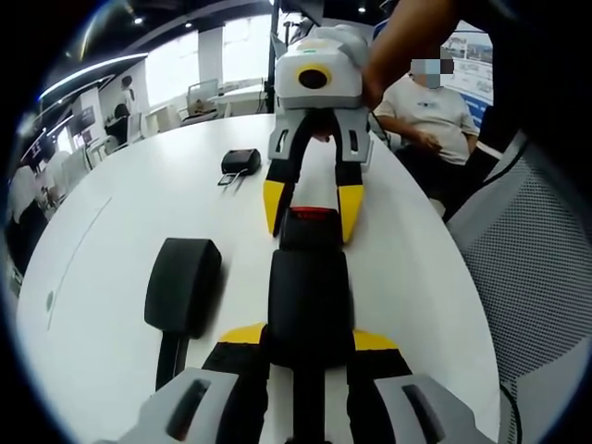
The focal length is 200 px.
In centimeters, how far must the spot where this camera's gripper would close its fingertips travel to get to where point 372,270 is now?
7.8

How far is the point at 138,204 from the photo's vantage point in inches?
8.69

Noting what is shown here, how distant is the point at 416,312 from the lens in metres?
0.133

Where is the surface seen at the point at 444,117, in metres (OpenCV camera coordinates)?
(0.677, -0.584, 0.629)

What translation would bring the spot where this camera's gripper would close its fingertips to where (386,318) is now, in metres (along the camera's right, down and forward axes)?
(0.059, 0.003, 0.016)

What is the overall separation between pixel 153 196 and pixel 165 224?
9.3cm

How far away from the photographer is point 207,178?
260 millimetres

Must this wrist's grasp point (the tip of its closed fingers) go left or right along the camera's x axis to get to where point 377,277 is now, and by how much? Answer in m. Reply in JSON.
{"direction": "right", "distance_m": 0.059}

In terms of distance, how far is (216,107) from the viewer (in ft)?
6.130

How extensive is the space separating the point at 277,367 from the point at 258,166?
256 millimetres

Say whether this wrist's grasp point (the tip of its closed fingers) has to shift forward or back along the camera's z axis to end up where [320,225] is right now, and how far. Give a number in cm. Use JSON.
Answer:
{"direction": "forward", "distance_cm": 3.9}

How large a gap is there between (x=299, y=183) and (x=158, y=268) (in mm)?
191

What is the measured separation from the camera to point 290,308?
0.337ft

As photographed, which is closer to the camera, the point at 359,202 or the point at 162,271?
the point at 162,271

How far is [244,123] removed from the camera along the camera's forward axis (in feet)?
1.542

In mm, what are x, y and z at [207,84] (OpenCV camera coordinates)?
(-1356, -2156, 1851)

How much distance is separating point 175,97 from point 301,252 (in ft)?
16.498

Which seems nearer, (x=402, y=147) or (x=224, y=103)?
(x=402, y=147)

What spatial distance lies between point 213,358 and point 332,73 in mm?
206

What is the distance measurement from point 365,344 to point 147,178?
1.383ft

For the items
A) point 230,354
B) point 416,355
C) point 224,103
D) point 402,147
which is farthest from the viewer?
point 224,103

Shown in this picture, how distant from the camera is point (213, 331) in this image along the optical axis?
0.120m

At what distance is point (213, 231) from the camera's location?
186 millimetres

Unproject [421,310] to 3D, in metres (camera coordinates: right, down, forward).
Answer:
(0.097, 0.060, 0.134)

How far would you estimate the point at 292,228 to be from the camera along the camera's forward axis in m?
0.154

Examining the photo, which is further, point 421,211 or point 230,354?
point 421,211

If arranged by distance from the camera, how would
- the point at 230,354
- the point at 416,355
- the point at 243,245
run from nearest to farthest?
1. the point at 230,354
2. the point at 416,355
3. the point at 243,245
